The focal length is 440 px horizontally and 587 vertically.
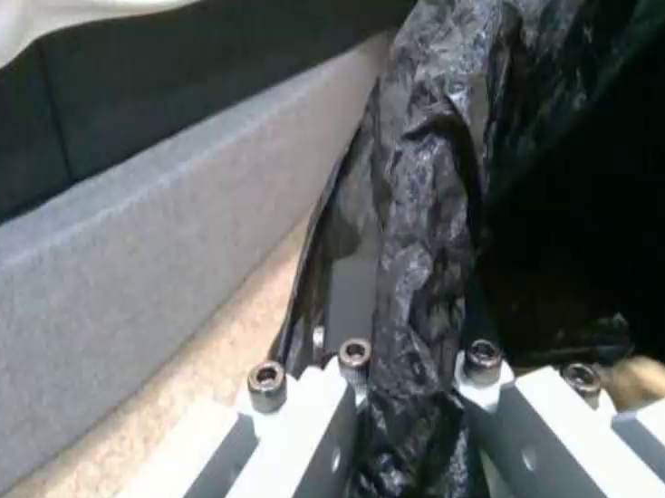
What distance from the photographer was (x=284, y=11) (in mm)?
535

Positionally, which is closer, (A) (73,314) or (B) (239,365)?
(A) (73,314)

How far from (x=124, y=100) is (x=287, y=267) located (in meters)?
0.288

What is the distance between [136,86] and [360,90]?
0.447 metres

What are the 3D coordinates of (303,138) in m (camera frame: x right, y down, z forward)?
(-0.042, -0.121, 0.649)

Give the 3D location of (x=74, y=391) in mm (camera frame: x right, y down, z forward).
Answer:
(-240, 100, 426)

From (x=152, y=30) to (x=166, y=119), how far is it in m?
0.071

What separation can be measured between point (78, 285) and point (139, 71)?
152mm

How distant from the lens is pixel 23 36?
0.999 ft

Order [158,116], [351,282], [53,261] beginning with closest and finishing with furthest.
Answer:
[351,282] → [53,261] → [158,116]

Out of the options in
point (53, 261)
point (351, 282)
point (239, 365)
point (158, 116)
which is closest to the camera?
point (351, 282)

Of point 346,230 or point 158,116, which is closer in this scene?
point 346,230

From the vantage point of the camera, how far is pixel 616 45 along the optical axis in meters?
0.131

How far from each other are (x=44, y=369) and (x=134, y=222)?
0.120 m

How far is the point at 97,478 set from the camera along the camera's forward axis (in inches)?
16.70

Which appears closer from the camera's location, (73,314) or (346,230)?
(346,230)

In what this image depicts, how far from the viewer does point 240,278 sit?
1.943 ft

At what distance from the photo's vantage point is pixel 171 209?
0.461m

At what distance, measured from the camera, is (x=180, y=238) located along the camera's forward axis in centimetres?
48.2

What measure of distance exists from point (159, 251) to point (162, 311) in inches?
2.19

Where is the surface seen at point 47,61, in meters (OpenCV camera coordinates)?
(-0.213, -0.105, 0.340)

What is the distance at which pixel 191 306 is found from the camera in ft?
1.717

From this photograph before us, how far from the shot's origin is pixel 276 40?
0.545 m
